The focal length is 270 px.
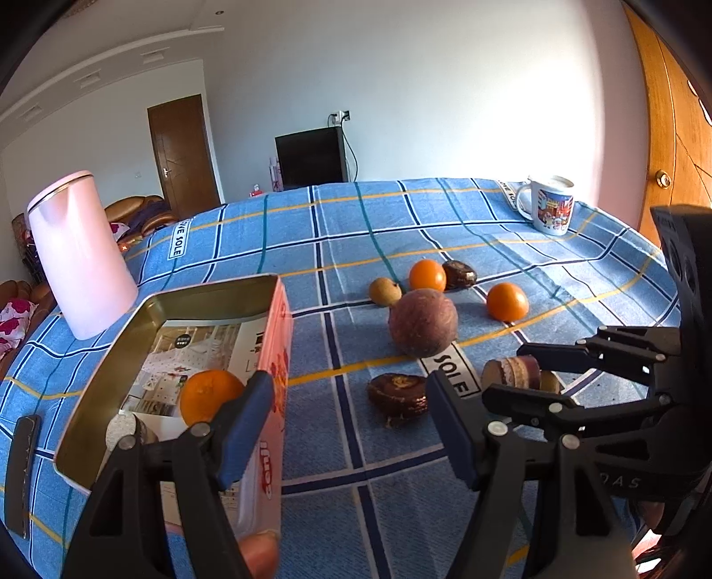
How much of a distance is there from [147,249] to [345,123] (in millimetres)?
1601

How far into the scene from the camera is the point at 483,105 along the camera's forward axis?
88.2 centimetres

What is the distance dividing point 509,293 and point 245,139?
3291 millimetres

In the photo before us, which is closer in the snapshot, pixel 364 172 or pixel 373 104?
pixel 373 104

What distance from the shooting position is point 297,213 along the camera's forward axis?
0.403m

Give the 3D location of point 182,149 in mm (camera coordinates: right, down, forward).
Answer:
(-2522, -2355, 3079)

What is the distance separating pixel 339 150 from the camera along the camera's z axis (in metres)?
1.430

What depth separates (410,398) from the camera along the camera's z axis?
13.6cm

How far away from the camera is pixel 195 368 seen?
20.0cm

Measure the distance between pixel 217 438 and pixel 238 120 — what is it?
3513 mm

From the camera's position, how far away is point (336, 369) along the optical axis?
0.192 metres

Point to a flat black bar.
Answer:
[22,472]

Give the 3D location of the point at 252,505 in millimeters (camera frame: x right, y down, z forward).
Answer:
(-39, 83, 85)

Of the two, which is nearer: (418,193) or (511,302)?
(511,302)

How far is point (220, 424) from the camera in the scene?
7.4 cm

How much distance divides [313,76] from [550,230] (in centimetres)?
196.1

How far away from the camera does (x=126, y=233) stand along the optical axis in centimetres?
235.0

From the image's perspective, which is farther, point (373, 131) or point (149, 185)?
point (149, 185)

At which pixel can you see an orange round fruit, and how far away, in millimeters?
(207, 394), 136 millimeters

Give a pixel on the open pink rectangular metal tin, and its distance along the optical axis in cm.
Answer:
(281, 339), 18.8 cm
